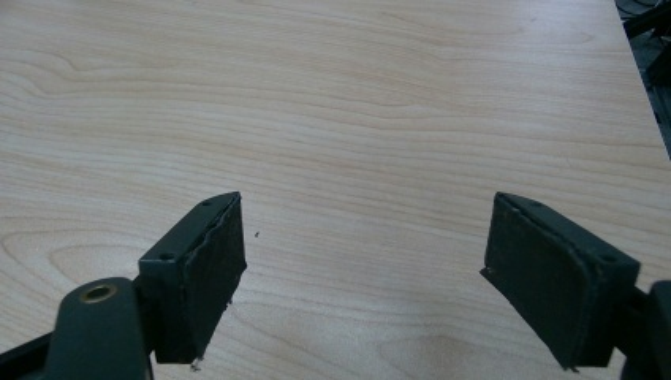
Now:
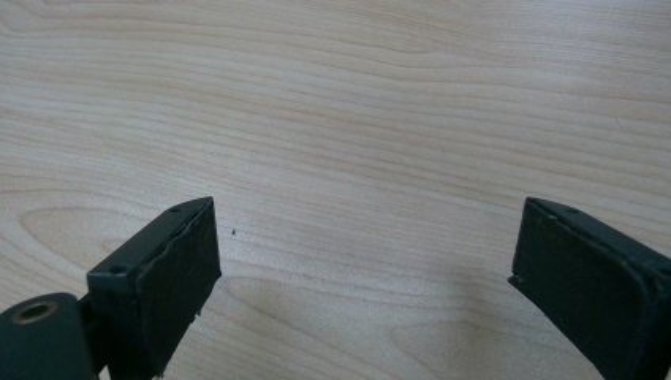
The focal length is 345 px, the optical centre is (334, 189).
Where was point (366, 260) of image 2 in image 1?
[356, 285]
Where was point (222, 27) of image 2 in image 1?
[228, 87]
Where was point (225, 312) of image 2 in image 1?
[234, 334]
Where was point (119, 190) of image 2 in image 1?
[138, 229]
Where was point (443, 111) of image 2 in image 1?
[420, 155]
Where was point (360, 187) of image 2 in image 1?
[349, 222]
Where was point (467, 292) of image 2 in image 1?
[444, 310]
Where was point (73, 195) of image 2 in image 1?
[97, 234]
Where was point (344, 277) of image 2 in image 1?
[337, 300]
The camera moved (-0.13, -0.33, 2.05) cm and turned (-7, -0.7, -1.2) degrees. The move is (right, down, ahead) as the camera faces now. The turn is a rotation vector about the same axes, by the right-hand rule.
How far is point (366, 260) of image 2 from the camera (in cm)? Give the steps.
Same point in image 1: (356, 285)
Lens distortion: small
Without the rotation = (356, 285) rotated by (7, 0.7, 1.2) degrees = (358, 241)
Shift in y = 241 - 260 = -19 px
Pixels from centre = 241 - 189 = 52 px
Depth = (focal length * move down - pixels from centre * move ahead) / shift = (345 * (-0.33) - 52 * 2.05) / (-19) = (-113.85 - 106.6) / (-19) = -220.45 / (-19) = 11.6 cm
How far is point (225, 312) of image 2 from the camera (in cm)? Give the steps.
Same point in image 1: (234, 334)
Lens distortion: small
Without the rotation = (234, 334) rotated by (7, 0.7, 1.2) degrees = (240, 284)
Shift in y = 284 - 312 = -28 px
Pixels from centre = 284 - 189 = 95 px
Depth = (focal length * move down - pixels from centre * move ahead) / shift = (345 * (-0.33) - 95 * 2.05) / (-28) = (-113.85 - 194.75) / (-28) = -308.6 / (-28) = 11.0 cm
